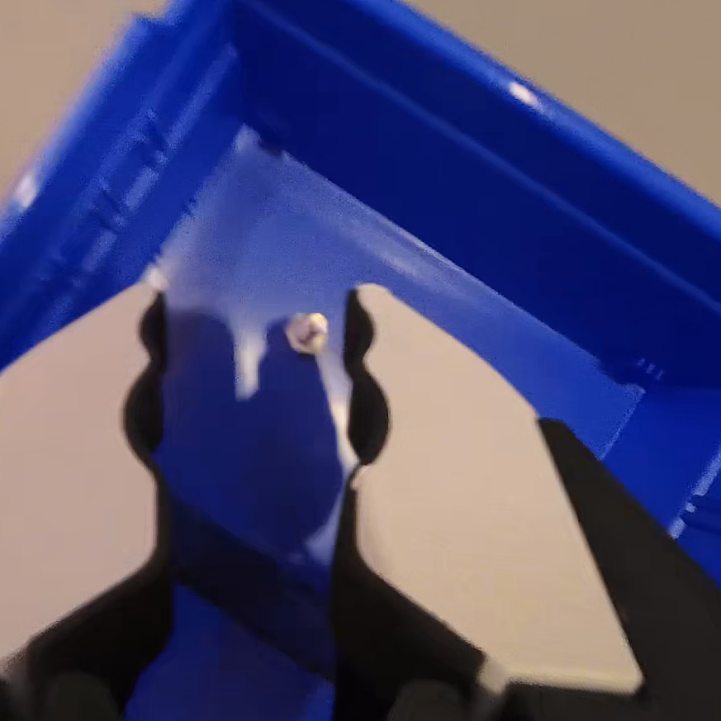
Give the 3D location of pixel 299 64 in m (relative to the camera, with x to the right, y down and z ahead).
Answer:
(-0.019, -0.088, 0.193)

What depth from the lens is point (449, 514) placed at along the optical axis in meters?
0.081

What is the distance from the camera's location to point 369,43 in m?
0.169

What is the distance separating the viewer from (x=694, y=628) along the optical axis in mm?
73

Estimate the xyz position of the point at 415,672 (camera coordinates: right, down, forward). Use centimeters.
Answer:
(0.5, 3.2, 7.2)

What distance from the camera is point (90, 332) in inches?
4.08

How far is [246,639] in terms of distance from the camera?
0.248 metres

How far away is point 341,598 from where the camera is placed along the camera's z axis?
7.7cm

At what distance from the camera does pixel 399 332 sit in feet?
0.374

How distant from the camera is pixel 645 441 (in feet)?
0.844

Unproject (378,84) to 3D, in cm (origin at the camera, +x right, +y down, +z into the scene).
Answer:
(0.4, -7.6, 18.4)

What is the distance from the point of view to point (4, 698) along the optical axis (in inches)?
2.29

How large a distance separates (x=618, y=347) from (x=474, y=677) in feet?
0.671
